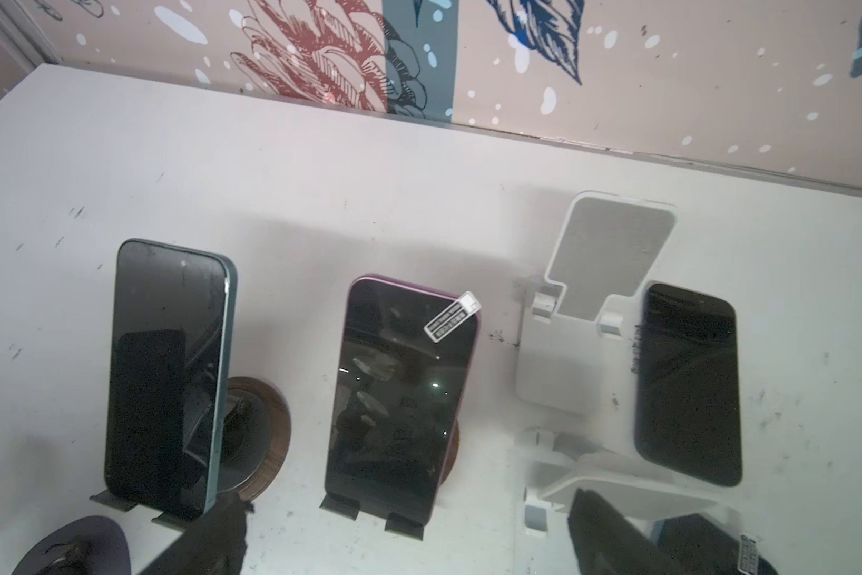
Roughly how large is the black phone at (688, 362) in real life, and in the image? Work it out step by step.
Physical size ≈ 14.6 cm
Endpoints: (688, 291), (688, 474)
Size in pixels = 474 - 291 = 183 px
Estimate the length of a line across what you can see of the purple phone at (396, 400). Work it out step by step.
Physical size ≈ 6.9 cm
Endpoints: (336, 386), (456, 414)
Size in pixels = sqrt((456 - 336)^2 + (414 - 386)^2) = 123 px
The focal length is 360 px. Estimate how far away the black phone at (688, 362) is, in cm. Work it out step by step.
Distance from the camera = focal length * physical size / size in pixels = 360 * 14.6 / 183 = 28.7 cm
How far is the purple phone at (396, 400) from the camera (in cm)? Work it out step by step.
Distance from the camera = focal length * physical size / size in pixels = 360 * 6.9 / 123 = 20.2 cm
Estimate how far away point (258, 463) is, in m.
0.263
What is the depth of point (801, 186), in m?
0.386
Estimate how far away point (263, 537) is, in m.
0.251
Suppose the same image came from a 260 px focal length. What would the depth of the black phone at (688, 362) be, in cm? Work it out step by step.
Distance from the camera = focal length * physical size / size in pixels = 260 * 14.6 / 183 = 20.7 cm
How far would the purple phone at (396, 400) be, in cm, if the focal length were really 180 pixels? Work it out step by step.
Distance from the camera = focal length * physical size / size in pixels = 180 * 6.9 / 123 = 10.1 cm
